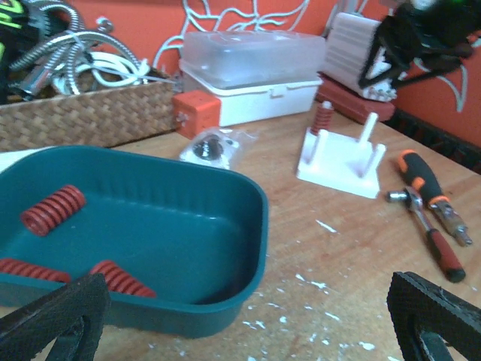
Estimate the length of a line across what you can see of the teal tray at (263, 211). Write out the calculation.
Physical size: about 16.4 cm
Opposite edges: (115, 325), (143, 155)
Size in pixels = sqrt((143 - 115)^2 + (325 - 155)^2) = 172 px
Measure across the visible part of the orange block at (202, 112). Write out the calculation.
Physical size: about 7.8 cm
Opposite edges: (174, 117), (221, 109)
Size in pixels = sqrt((221 - 174)^2 + (117 - 109)^2) = 48 px
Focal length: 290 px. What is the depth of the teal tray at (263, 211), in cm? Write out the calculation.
Distance from the camera = focal length * physical size / size in pixels = 290 * 16.4 / 172 = 27.7 cm
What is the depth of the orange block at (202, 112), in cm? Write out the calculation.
Distance from the camera = focal length * physical size / size in pixels = 290 * 7.8 / 48 = 47.1 cm
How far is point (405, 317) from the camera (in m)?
0.09
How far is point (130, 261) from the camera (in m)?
0.28
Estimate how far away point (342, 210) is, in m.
0.39
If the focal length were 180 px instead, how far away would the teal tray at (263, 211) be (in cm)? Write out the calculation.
Distance from the camera = focal length * physical size / size in pixels = 180 * 16.4 / 172 = 17.2 cm
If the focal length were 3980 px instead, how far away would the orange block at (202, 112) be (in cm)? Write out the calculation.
Distance from the camera = focal length * physical size / size in pixels = 3980 * 7.8 / 48 = 646.8 cm
